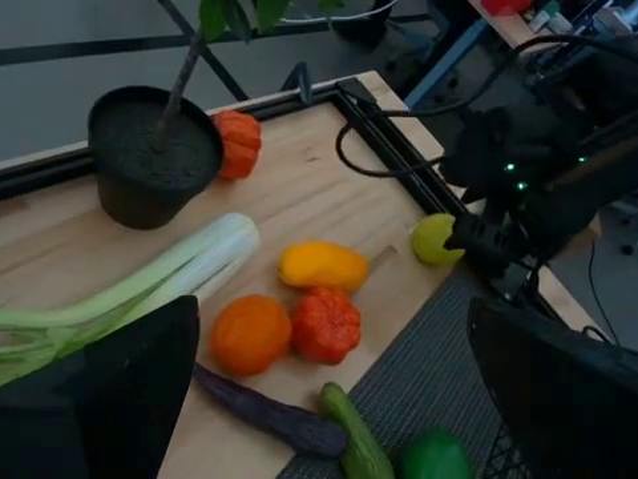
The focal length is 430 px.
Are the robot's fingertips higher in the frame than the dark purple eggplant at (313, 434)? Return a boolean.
True.
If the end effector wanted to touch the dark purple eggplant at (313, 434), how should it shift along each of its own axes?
0.001m right, 0.236m down, 0.206m forward.
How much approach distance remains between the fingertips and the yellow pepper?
0.337m.
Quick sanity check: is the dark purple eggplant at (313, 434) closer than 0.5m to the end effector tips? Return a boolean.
True
